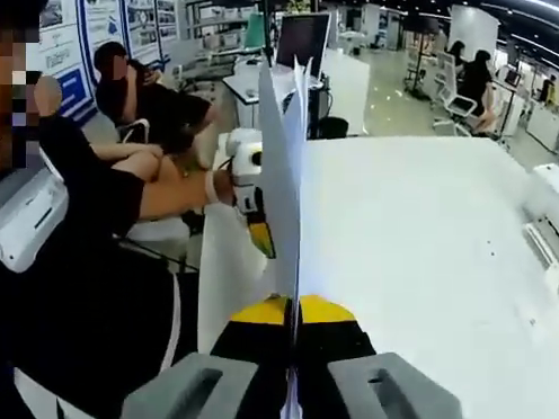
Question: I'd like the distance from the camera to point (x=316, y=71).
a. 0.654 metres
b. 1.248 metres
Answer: a. 0.654 metres

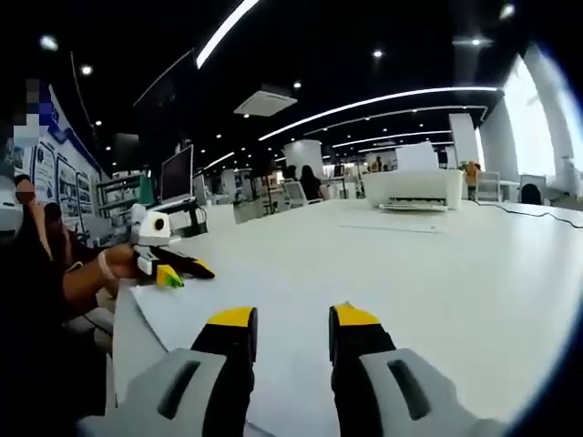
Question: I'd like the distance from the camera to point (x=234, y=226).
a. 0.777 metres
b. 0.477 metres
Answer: a. 0.777 metres

